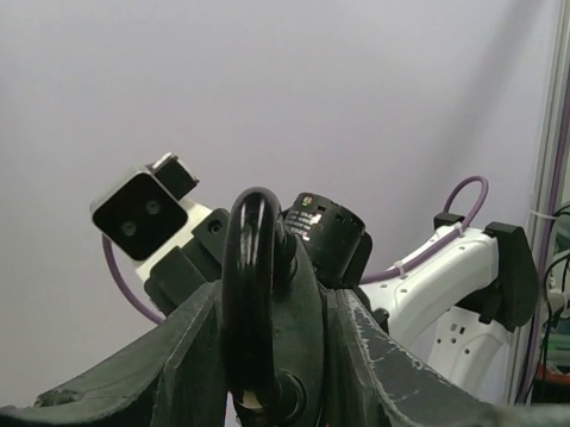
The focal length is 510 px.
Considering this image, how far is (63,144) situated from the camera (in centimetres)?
75.0

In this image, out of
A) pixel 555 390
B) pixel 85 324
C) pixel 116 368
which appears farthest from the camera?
pixel 555 390

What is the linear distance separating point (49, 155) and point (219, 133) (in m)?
0.248

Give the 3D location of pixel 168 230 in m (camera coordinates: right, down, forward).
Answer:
(-0.068, 0.010, 0.302)

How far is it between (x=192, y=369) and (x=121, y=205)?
222 millimetres

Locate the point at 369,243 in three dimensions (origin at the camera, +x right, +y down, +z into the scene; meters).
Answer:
(0.061, 0.021, 0.368)

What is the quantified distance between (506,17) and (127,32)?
545 millimetres

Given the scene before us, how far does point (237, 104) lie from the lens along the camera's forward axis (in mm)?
744

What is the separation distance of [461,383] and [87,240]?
55.6cm

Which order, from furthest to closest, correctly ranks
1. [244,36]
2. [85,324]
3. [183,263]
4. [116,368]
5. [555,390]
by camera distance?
[555,390], [85,324], [244,36], [183,263], [116,368]

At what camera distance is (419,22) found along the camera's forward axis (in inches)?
28.71

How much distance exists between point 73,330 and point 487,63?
74.3cm

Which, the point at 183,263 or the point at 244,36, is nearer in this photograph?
the point at 183,263

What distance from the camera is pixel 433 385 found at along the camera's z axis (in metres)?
0.075

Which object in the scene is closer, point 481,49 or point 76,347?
point 481,49

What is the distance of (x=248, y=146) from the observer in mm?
755

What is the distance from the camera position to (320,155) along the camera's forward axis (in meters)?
0.759

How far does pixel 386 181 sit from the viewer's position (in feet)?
2.514

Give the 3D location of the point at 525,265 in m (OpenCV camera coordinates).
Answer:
(0.243, 0.053, 0.505)

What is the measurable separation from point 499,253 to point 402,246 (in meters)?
0.288

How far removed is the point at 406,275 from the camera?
44.8 cm

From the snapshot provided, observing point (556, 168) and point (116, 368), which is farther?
point (556, 168)

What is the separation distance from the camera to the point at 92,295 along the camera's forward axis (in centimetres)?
78.7
